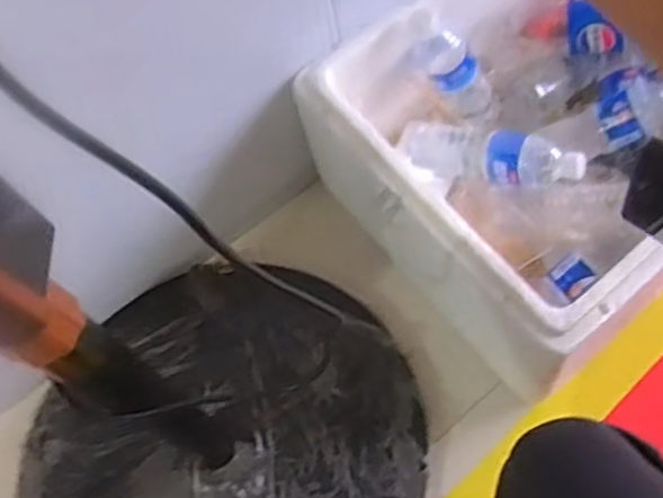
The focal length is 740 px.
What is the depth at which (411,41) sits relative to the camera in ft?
2.783

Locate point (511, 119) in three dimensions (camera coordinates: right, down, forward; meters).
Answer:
(0.245, -0.175, 0.974)

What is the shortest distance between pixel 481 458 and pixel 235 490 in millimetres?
262

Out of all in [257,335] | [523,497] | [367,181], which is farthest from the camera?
[257,335]

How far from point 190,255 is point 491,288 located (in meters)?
0.422

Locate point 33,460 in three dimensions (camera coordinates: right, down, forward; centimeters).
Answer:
(-32.6, 23.1, 89.6)

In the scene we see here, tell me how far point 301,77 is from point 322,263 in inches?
10.05

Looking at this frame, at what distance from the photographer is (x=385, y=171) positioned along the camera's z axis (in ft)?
2.474

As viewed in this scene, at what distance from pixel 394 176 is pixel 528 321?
0.198 metres

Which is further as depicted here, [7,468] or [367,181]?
[7,468]

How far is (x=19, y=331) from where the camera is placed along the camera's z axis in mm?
384

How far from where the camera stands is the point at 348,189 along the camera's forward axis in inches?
35.57

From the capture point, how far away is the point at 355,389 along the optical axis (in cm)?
85.2

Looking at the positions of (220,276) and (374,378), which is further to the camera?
(220,276)

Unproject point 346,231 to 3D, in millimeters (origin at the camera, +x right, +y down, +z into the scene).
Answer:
(22, -24, 969)

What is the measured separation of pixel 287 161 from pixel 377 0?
26.2cm

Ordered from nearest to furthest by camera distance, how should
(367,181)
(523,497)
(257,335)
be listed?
(523,497) → (367,181) → (257,335)

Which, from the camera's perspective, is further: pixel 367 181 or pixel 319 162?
pixel 319 162

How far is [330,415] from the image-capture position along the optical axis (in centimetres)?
84.2

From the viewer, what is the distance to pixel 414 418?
84.7 cm

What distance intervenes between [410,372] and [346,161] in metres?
0.267

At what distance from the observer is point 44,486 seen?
2.867ft

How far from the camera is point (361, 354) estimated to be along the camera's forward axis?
865mm
